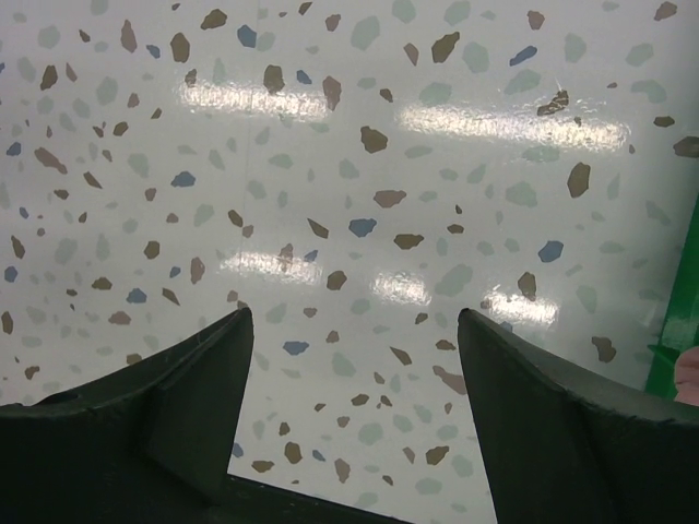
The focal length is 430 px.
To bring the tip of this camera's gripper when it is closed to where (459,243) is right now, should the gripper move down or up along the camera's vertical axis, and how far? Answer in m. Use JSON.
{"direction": "up", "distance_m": 0.034}

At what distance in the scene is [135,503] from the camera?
73 mm

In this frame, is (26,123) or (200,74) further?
(26,123)

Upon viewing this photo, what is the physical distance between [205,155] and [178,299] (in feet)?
0.367

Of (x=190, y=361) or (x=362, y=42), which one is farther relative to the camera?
(x=362, y=42)

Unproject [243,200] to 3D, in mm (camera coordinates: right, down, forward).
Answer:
(-82, -48, 304)

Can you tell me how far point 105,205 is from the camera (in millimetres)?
327

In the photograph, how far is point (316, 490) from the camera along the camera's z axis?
33.9 cm

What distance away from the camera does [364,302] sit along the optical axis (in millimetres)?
300

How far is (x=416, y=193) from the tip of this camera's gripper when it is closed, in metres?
0.150

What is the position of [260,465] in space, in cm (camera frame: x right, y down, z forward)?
(-7.9, 15.9, 34.5)

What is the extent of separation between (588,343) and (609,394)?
227mm

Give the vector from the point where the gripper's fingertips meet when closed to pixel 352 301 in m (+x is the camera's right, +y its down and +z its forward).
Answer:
(-0.003, 0.005, 0.153)

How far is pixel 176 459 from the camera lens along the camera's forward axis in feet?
0.287

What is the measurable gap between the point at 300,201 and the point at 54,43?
0.217m

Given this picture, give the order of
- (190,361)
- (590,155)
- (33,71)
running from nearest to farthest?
1. (190,361)
2. (590,155)
3. (33,71)

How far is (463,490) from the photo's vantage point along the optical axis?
313 mm

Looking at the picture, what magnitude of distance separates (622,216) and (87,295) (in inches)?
15.48

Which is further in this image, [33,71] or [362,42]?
[33,71]

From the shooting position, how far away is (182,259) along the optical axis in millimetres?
322

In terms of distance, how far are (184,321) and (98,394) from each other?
27.4 cm

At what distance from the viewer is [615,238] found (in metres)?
0.260

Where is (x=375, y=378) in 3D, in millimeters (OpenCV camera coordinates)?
(12, 79, 310)

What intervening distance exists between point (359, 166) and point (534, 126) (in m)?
0.110

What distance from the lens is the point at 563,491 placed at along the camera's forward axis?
7.3cm

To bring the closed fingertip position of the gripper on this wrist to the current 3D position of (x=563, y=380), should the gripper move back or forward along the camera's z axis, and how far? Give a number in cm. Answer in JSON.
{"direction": "back", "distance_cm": 6.5}

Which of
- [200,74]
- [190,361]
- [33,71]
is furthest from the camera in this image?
[33,71]
